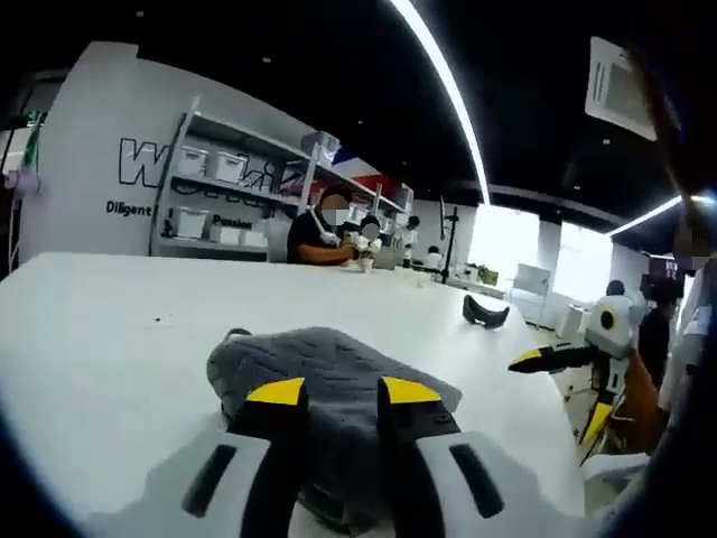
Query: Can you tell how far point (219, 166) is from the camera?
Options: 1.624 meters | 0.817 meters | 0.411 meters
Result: 1.624 meters
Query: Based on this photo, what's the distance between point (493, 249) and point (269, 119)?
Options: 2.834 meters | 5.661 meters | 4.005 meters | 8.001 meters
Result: 5.661 meters
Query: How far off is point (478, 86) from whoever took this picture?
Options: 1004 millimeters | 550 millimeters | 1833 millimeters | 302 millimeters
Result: 1833 millimeters
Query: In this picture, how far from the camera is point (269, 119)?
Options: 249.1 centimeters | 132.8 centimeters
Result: 249.1 centimeters
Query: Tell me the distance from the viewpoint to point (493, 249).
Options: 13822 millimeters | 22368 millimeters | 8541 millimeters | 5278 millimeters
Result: 5278 millimeters
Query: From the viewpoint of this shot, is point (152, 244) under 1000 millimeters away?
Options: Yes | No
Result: No
